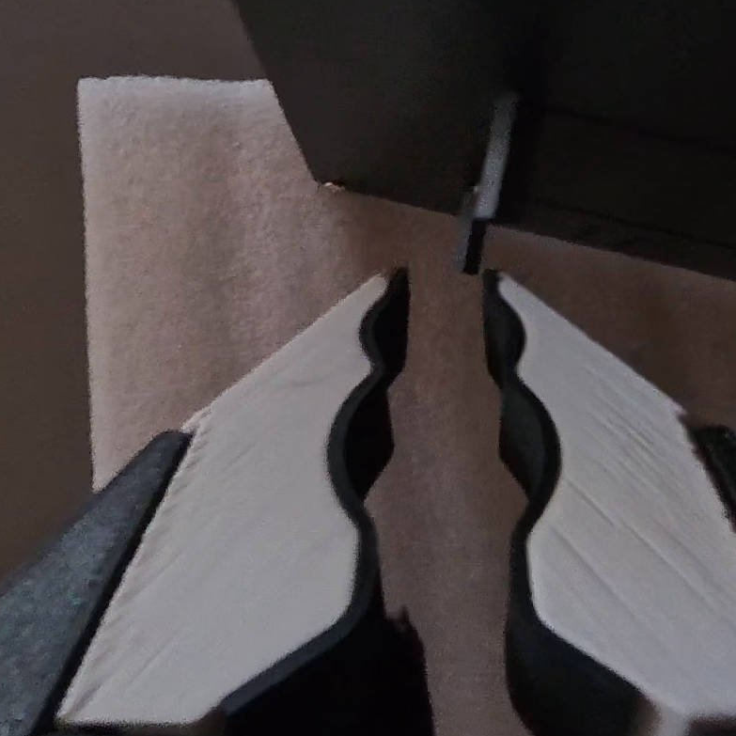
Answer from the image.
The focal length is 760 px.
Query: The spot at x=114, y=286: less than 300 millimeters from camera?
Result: Yes.
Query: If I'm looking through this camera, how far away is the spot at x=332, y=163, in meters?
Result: 0.15 meters.
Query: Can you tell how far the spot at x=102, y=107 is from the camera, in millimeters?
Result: 180 millimeters.
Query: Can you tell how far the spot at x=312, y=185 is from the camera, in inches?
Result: 7 inches.
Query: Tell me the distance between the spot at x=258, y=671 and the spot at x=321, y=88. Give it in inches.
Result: 3 inches.
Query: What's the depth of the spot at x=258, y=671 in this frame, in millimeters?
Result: 69 millimeters.
